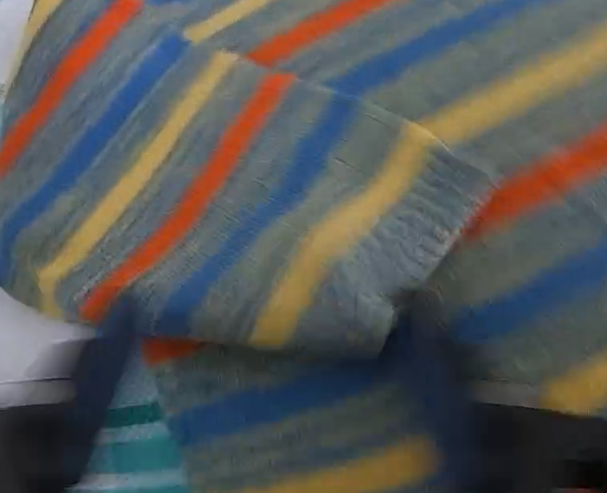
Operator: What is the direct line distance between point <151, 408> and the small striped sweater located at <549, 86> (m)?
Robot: From point <151, 408> to the small striped sweater located at <549, 86> it is 0.117 m.
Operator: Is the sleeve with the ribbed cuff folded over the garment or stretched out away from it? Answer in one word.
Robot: Folded
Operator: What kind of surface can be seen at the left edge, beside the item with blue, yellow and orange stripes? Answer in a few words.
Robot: A pale, whitish surface
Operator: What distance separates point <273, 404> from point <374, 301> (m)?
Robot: From point <273, 404> to point <374, 301> it is 0.030 m.
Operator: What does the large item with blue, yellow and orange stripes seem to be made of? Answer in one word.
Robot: Fabric
